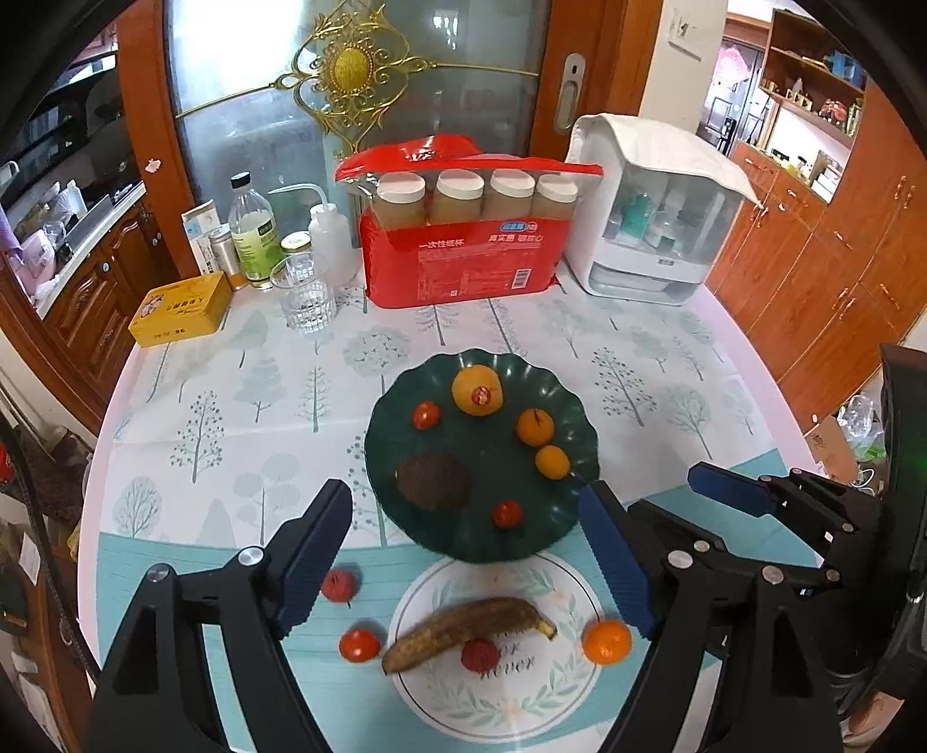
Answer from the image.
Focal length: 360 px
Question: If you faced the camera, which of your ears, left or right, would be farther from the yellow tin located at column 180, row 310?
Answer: left

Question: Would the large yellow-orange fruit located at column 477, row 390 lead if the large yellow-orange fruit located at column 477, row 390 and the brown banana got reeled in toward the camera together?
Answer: no

